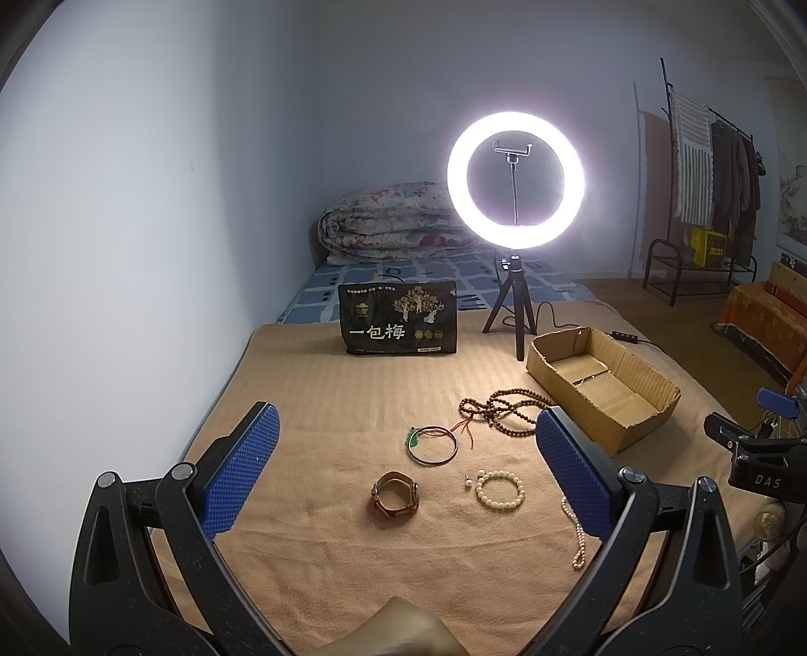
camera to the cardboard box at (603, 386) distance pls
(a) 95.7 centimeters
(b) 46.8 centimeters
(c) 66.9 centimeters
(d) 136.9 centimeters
b
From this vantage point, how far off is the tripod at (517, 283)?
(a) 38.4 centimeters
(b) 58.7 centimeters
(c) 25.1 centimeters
b
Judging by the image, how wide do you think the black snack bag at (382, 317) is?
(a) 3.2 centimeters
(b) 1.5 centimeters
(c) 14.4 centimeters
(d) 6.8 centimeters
c
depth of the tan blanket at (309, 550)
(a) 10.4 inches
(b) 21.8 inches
a
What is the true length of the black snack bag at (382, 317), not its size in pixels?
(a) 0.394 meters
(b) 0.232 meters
b
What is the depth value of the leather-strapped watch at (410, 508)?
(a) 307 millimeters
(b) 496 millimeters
a
